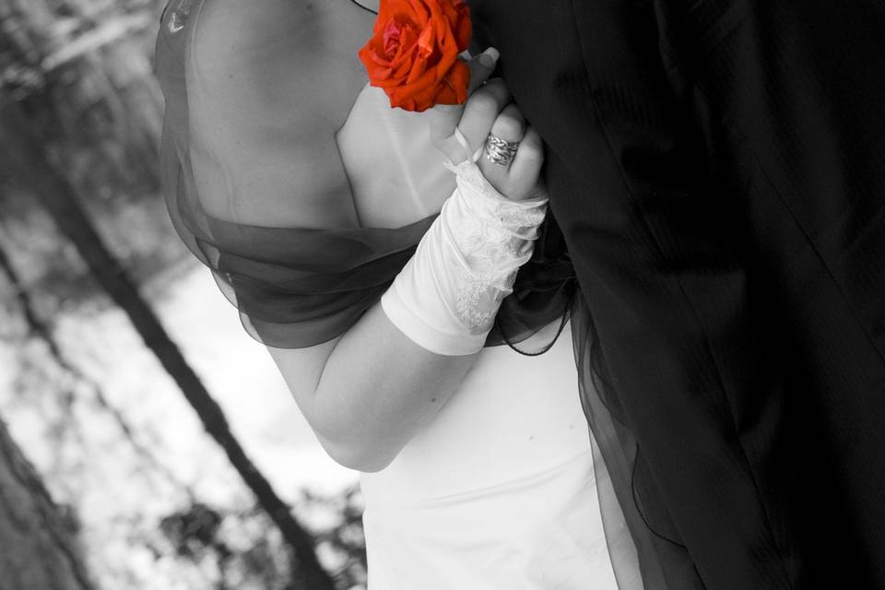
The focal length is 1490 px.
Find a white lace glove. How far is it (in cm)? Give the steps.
Location: (464, 265)
Endpoints: (419, 345), (502, 195)
Apparent span = √((502 − 419)² + (345 − 195)²) = 171 px
Physical span ≈ 13.5 cm
Distance = focal length × physical span / apparent span = 1490 × 13.5 / 171 = 117.6 cm
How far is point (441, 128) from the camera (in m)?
1.093
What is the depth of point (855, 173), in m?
0.989
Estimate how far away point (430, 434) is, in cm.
134.3
